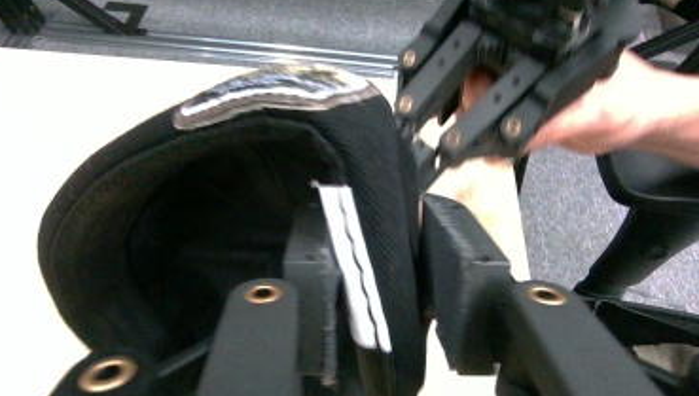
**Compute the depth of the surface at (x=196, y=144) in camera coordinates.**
8.8 cm

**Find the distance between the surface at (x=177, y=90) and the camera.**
36.3 cm

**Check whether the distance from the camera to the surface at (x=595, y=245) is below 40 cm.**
no

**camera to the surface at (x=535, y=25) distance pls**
17.2 cm

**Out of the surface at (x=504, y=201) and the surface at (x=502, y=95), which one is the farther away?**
the surface at (x=504, y=201)

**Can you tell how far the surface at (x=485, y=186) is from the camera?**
32.9 cm

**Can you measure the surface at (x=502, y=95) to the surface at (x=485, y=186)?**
16.9 cm

